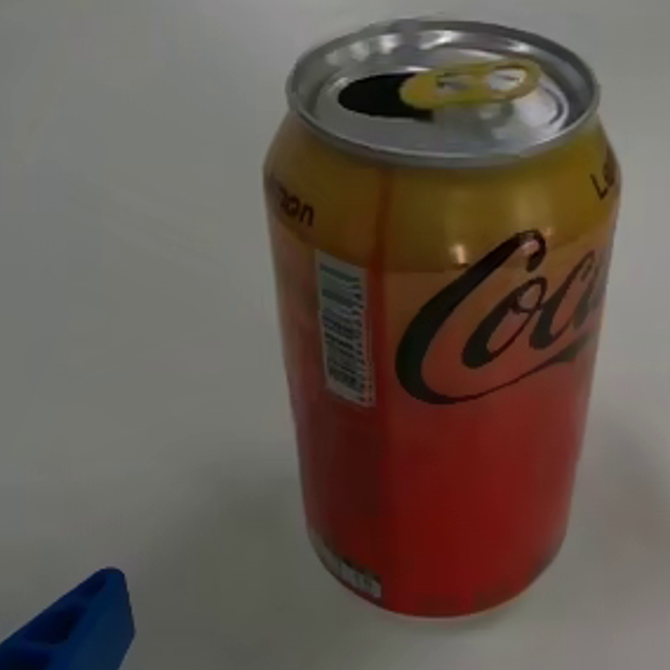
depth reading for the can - 14.7cm.
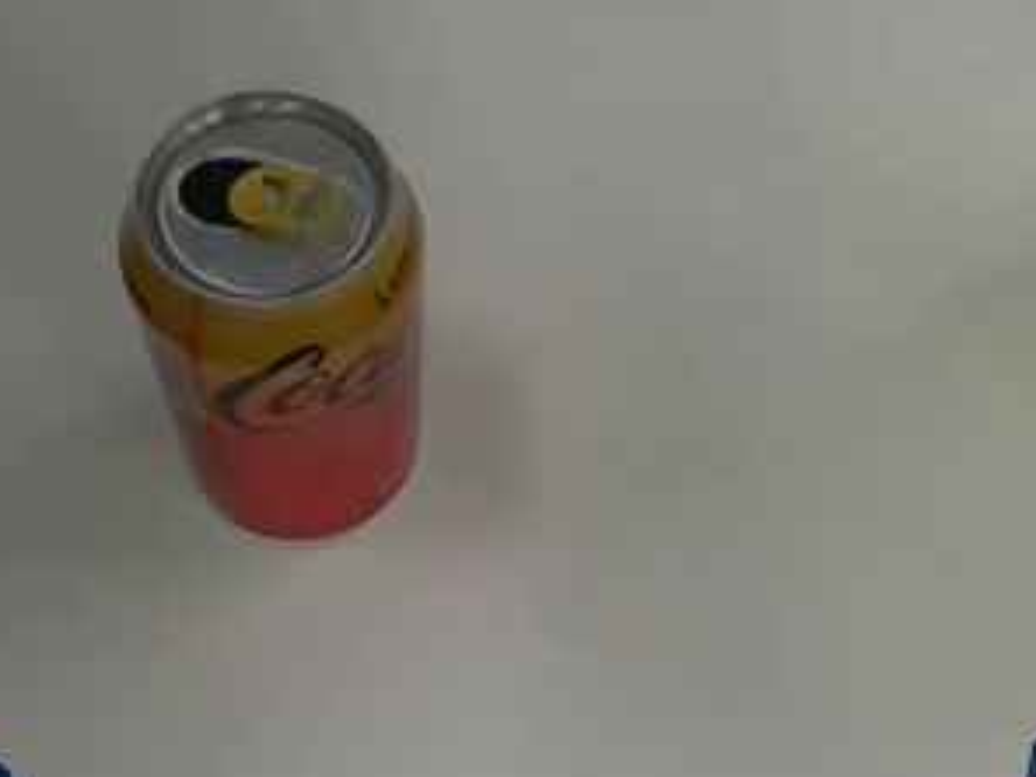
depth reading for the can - 27.6cm.
